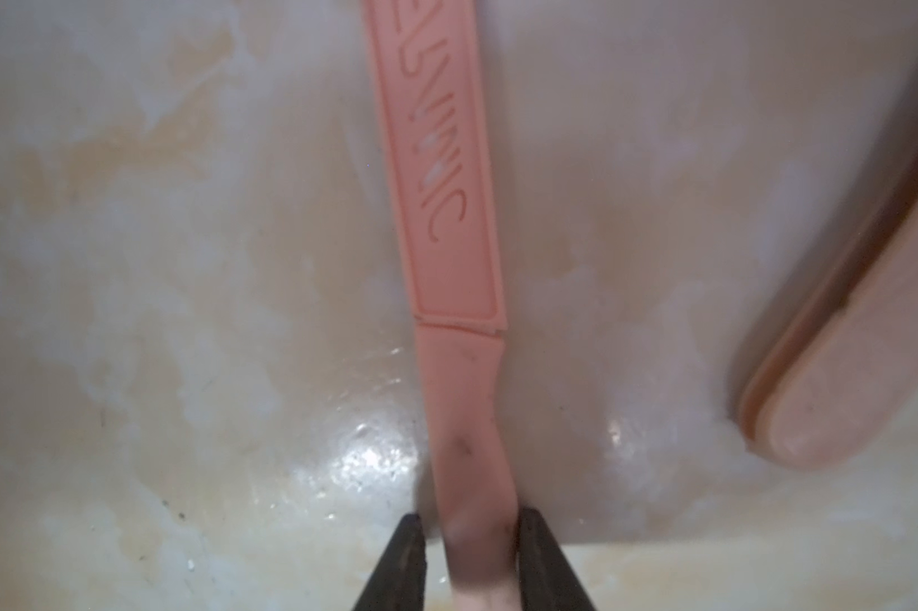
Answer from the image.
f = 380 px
Quick one: lateral offset from the jaws to the pink fruit knife @ (444, 233)?
Left by 0.5 cm.
What is the projected distance from the fingertips to the pink fruit knife @ (444, 233) along the approach direction?
Approx. 1.6 cm.
In the gripper's frame, what's the up/down move from the current aim to the pink fruit knife @ (444, 233)?
Up by 7.0 cm.
